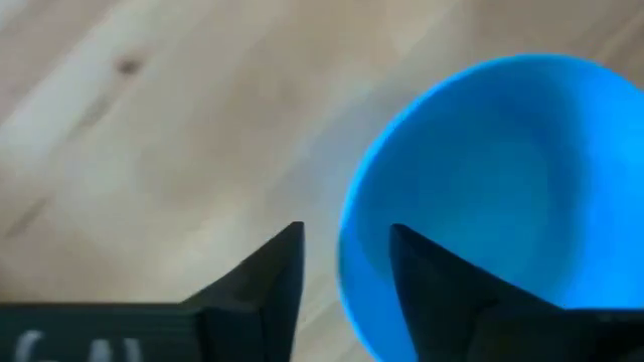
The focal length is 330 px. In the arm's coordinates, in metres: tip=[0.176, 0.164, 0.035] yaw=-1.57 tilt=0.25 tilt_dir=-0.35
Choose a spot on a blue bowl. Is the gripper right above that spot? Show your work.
Blue bowl: pixel (501, 166)
Going straight down, the gripper lands at: (338, 214)
Error right in the image ≈ 0.071 m
Error up in the image ≈ 0.022 m
Image right, in the arm's axes = (cos(yaw), sin(yaw)) = (cos(-1.57), sin(-1.57)) = (0.001, -1.000)
Image up, in the arm's axes = (-sin(yaw), cos(yaw)) = (1.000, 0.001)
Move = error right × image right + error up × image up = 0.071 × (0.001, -1.000) + 0.022 × (1.000, 0.001) = (0.022, -0.071) m
Target = tip + move = (0.176, 0.164) + (0.022, -0.071) = (0.198, 0.093) m
Distance to move = √(0.022² + (-0.071)²) = 0.074 m
Lined up (within 0.02 m)? 0.074 ≥ 0.02, so no
